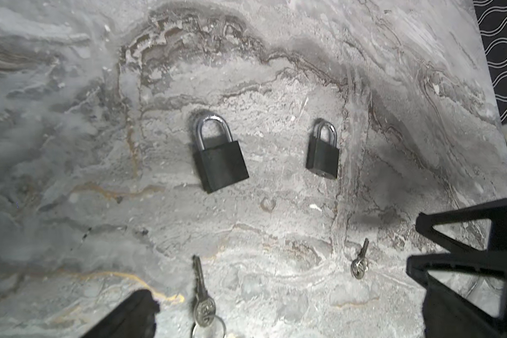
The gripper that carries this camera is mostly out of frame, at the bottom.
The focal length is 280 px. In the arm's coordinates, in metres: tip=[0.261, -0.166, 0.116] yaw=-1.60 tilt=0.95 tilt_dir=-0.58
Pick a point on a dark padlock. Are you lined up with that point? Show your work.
Dark padlock: pixel (220, 162)
Spot straight below the gripper: (185, 276)
Offset right in the picture ≈ 0.013 m
Offset up in the picture ≈ 0.068 m
Picture right, in the arm's axes = (cos(yaw), sin(yaw)) = (cos(-1.60), sin(-1.60)) = (-0.029, -1.000)
Picture up, in the arm's axes = (-sin(yaw), cos(yaw)) = (1.000, -0.029)
Move = offset right * picture right + offset up * picture up = 0.013 * (-0.029, -1.000) + 0.068 * (1.000, -0.029) = (0.068, -0.015) m
New position = tip + move = (0.261, -0.166) + (0.068, -0.015) = (0.329, -0.181) m
Distance to move = sqrt(0.068^2 + (-0.015)^2) = 0.070 m
Lined up (within 0.02 m)? 0.070 >= 0.02, so no
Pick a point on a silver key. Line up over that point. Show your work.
Silver key: pixel (204, 312)
Spot straight below the gripper: (185, 276)
Offset right in the picture ≈ 0.014 m
Offset up in the picture ≈ -0.021 m
Picture right, in the arm's axes = (cos(yaw), sin(yaw)) = (cos(-1.60), sin(-1.60)) = (-0.029, -1.000)
Picture up, in the arm's axes = (-sin(yaw), cos(yaw)) = (1.000, -0.029)
Move = offset right * picture right + offset up * picture up = 0.014 * (-0.029, -1.000) + (-0.021) * (1.000, -0.029) = (-0.021, -0.013) m
New position = tip + move = (0.261, -0.166) + (-0.021, -0.013) = (0.240, -0.179) m
Distance to move = sqrt((-0.021)^2 + (-0.013)^2) = 0.025 m
Lined up before moving (within 0.02 m)? 0.025 >= 0.02, so no
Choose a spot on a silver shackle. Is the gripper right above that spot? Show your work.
Silver shackle: pixel (210, 115)
Spot straight below the gripper: (185, 276)
Offset right in the picture ≈ 0.003 m
Offset up in the picture ≈ 0.100 m
Picture right, in the arm's axes = (cos(yaw), sin(yaw)) = (cos(-1.60), sin(-1.60)) = (-0.029, -1.000)
Picture up, in the arm's axes = (-sin(yaw), cos(yaw)) = (1.000, -0.029)
Move = offset right * picture right + offset up * picture up = 0.003 * (-0.029, -1.000) + 0.100 * (1.000, -0.029) = (0.100, -0.006) m
New position = tip + move = (0.261, -0.166) + (0.100, -0.006) = (0.361, -0.172) m
Distance to move = sqrt(0.100^2 + (-0.006)^2) = 0.100 m
Lined up (within 0.02 m)? 0.100 >= 0.02, so no
